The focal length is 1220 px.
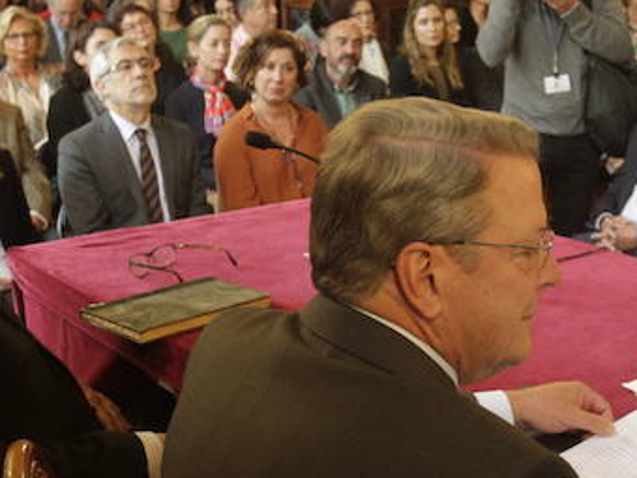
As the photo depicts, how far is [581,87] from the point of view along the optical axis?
458cm

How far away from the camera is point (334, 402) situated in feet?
3.64

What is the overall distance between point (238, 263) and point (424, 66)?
2.77m

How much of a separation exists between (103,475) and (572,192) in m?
3.15

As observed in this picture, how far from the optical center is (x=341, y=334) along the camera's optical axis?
1.18 m

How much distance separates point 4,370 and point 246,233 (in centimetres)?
126

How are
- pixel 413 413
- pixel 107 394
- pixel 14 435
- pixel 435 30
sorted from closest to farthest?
pixel 413 413, pixel 14 435, pixel 107 394, pixel 435 30

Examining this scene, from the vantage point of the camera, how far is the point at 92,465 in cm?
188

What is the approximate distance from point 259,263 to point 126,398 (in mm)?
438

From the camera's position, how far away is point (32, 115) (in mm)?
5028

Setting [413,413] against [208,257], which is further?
[208,257]

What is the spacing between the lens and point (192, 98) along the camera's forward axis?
5.08m

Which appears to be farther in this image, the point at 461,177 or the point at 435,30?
the point at 435,30

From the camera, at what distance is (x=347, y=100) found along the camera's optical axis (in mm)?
4881

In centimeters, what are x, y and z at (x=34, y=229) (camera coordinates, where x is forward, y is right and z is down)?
(387, -86, -3)

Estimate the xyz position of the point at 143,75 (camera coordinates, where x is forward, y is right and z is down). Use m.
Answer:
(3.76, -0.52, -0.49)

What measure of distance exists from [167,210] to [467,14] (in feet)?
10.2

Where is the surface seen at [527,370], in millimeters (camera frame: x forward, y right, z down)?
(1977, 343, 215)

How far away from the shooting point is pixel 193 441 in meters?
1.22

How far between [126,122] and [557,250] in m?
1.66

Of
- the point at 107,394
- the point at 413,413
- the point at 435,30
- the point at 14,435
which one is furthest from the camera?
the point at 435,30

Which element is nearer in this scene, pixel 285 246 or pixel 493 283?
pixel 493 283

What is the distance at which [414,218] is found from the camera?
3.96 ft
